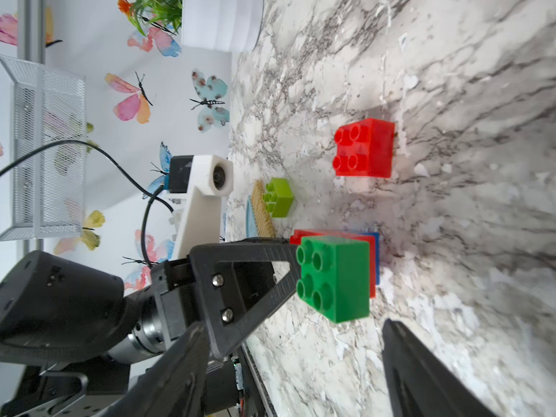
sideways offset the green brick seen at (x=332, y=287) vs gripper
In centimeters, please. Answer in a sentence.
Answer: With respect to the gripper tips, the lateral displacement of the green brick seen at (x=332, y=287) is 1.8 cm to the right.
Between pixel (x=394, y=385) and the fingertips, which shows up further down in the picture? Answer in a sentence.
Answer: In the picture, pixel (x=394, y=385) appears further down.
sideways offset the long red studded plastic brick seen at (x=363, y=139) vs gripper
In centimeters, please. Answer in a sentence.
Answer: With respect to the gripper tips, the lateral displacement of the long red studded plastic brick seen at (x=363, y=139) is 4.3 cm to the right.
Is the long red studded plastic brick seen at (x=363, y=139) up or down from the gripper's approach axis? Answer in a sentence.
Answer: In the end effector's frame, pointing straight at the long red studded plastic brick seen at (x=363, y=139) requires the gripper to move up.
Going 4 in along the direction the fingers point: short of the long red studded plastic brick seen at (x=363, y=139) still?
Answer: nope
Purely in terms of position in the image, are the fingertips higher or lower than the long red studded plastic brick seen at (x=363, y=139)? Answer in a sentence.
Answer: In the image, the fingertips appear lower than the long red studded plastic brick seen at (x=363, y=139).
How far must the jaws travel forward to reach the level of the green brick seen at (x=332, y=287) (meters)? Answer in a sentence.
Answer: Along the tool axis, the green brick seen at (x=332, y=287) sits beyond the tool tip by 0.016 m.
